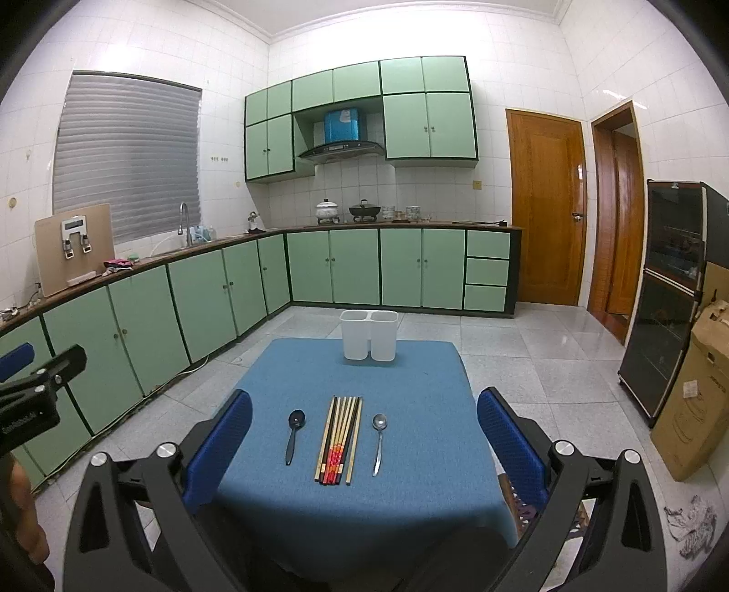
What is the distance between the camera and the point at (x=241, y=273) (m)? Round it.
2.06 metres
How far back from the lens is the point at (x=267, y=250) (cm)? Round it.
238 centimetres
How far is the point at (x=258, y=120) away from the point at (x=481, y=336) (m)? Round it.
3.05 metres
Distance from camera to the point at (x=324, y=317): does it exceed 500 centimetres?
nope
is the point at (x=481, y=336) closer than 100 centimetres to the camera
nope
